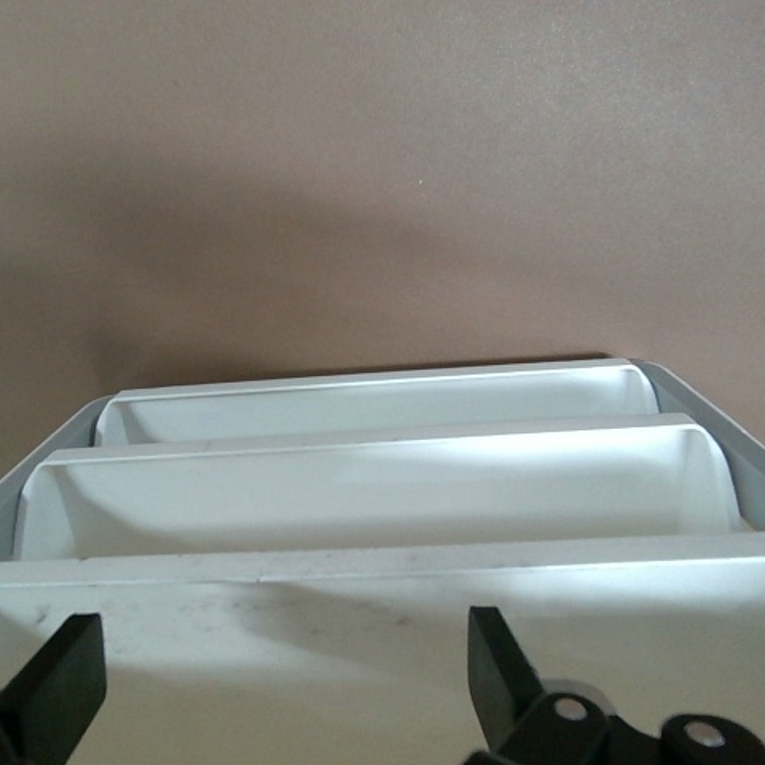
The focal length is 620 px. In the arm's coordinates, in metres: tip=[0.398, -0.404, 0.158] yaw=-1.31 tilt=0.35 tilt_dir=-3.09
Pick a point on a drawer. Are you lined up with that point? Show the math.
Drawer: pixel (356, 622)
Where the gripper would land: (294, 597)
Offset right in the picture: about 0.018 m
Offset up in the picture: about -0.008 m
Picture right, in the arm's axes = (cos(yaw), sin(yaw)) = (cos(-1.31), sin(-1.31)) = (0.258, -0.966)
Picture up, in the arm's axes = (-sin(yaw), cos(yaw)) = (0.966, 0.258)
Move = offset right * picture right + offset up * picture up = 0.018 * (0.258, -0.966) + (-0.008) * (0.966, 0.258) = (-0.003, -0.019) m
Goal = tip + move = (0.398, -0.404) + (-0.003, -0.019) = (0.395, -0.423) m
Distance to move = sqrt((-0.003)^2 + (-0.019)^2) = 0.019 m
Lined up (within 0.02 m)? 0.019 < 0.02, so yes
